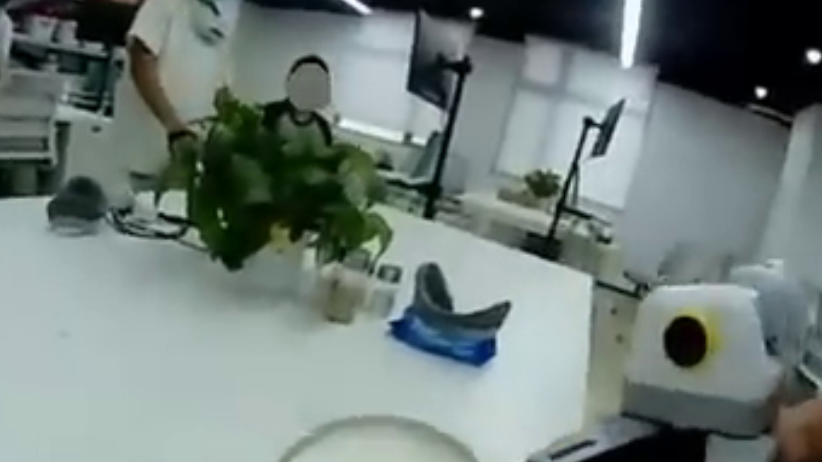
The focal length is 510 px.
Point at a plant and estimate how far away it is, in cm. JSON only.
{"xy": [257, 189], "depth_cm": 73.0}
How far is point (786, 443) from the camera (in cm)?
18.1
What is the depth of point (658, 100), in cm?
490.8
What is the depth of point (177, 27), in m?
1.447
